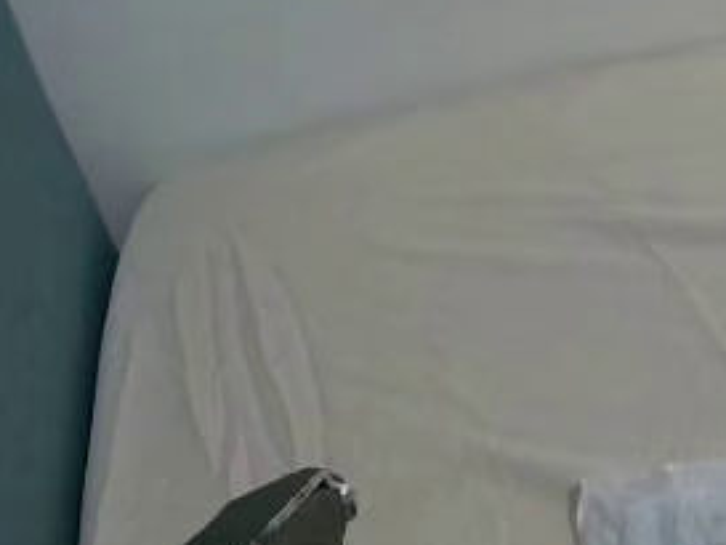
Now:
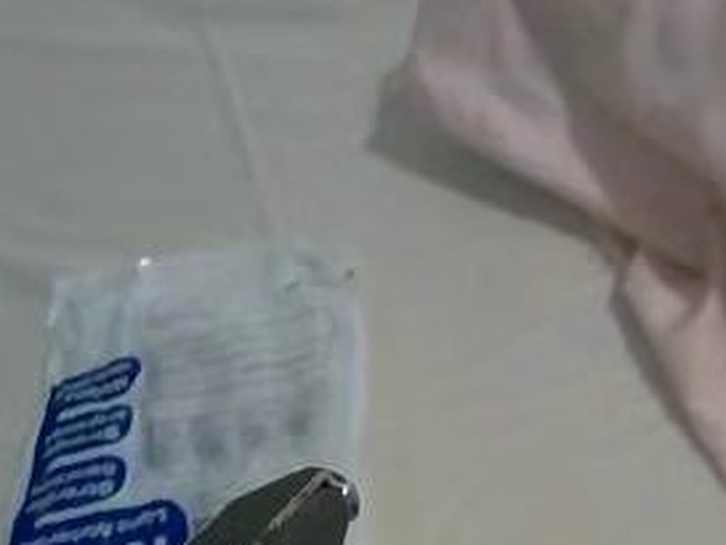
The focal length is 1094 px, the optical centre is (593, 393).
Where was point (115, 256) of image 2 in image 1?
[627, 458]
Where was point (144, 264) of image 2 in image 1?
[671, 467]
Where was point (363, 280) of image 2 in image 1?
out of view
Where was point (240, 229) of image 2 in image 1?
out of view
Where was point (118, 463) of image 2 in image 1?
out of view
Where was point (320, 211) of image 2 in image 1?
out of view
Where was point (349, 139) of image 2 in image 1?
out of view
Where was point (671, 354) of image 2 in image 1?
out of view
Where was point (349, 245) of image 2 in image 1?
out of view
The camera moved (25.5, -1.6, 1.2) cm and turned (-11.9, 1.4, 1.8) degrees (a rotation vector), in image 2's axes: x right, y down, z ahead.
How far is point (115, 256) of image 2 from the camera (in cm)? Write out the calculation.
Same point in image 1: (627, 458)
Lens distortion: small
Without the rotation = (627, 458) rotated by (11.9, -1.4, -1.8) degrees = (599, 229)
Disparity in x = 599 − 115 = 484 px
Pixels from centre = 599 − 593 = 6 px
Depth = (focal length × move right − pixels from centre × move ahead) / disparity = (1094 × 25.5 − 6 × 1.2) / 484 = (27897 − 7.2) / 484 = 27889.8 / 484 = 57.6 cm
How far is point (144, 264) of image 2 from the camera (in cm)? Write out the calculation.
Same point in image 1: (671, 467)
Lens distortion: small
Without the rotation = (671, 467) rotated by (11.9, -1.4, -1.8) degrees = (643, 237)
Disparity in x = 643 − 144 = 499 px
Pixels from centre = 643 − 593 = 50 px
Depth = (focal length × move right − pixels from centre × move ahead) / disparity = (1094 × 25.5 − 50 × 1.2) / 499 = (27897 − 60) / 499 = 27837 / 499 = 55.8 cm
